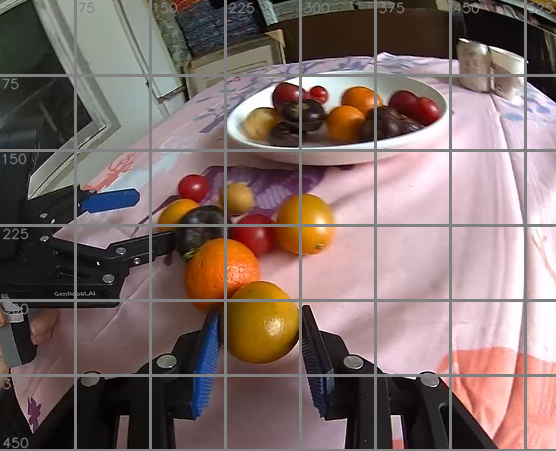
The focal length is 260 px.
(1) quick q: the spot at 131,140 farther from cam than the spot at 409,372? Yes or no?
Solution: Yes.
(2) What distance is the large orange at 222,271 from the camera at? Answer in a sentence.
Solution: The picture puts the large orange at 222,271 at a depth of 124 mm.
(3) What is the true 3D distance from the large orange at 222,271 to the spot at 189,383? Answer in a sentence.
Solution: From the large orange at 222,271 to the spot at 189,383 it is 65 mm.
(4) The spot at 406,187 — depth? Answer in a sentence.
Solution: The camera sees the spot at 406,187 at a depth of 186 mm.
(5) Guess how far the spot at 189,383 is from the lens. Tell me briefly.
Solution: The depth of the spot at 189,383 is 64 mm.
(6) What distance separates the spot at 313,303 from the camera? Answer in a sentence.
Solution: From the viewpoint of this photo, the spot at 313,303 is 141 mm away.
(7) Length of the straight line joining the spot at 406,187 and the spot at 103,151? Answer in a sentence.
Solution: The 3D distance between the spot at 406,187 and the spot at 103,151 comes to 1375 mm.
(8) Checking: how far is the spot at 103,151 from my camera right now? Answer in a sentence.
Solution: Looking through the camera, the spot at 103,151 is about 1082 mm away.
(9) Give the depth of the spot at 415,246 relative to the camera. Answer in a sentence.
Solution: From where the picture was taken, the spot at 415,246 is about 148 mm away.
